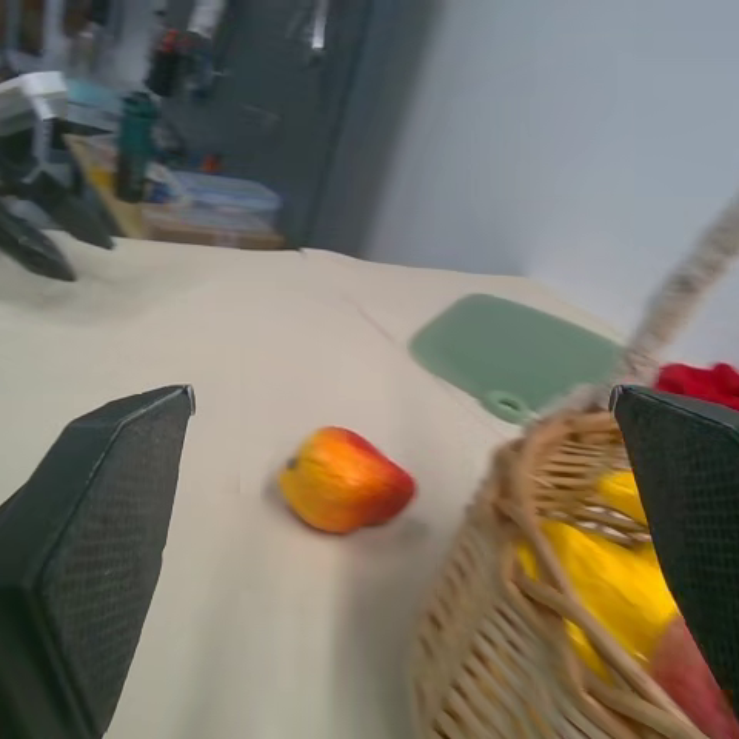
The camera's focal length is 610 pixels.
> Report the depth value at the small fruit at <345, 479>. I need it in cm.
29.6 cm.
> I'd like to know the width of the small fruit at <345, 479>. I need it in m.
0.060 m.
